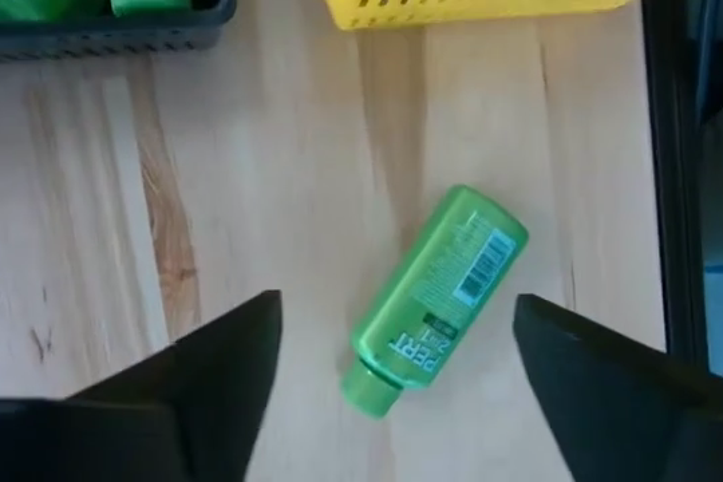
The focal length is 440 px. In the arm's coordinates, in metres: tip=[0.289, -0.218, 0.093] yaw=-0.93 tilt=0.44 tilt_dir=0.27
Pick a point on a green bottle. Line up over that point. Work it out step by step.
Green bottle: at (409, 332)
Going straight down, the gripper lands at: (350, 299)
Offset right in the image ≈ 0.020 m
Offset up in the image ≈ -0.011 m
Image right, in the arm's axes = (cos(yaw), sin(yaw)) = (cos(-0.93), sin(-0.93)) = (0.598, -0.802)
Image up, in the arm's axes = (-sin(yaw), cos(yaw)) = (0.802, 0.598)
Move = offset right * image right + offset up * image up = 0.020 * (0.598, -0.802) + (-0.011) * (0.802, 0.598) = (0.003, -0.023) m
Goal = tip + move = (0.289, -0.218) + (0.003, -0.023) = (0.292, -0.241) m
Distance to move = sqrt(0.003^2 + (-0.023)^2) = 0.023 m
Lined up already (within 0.02 m)? 0.023 >= 0.02, so no
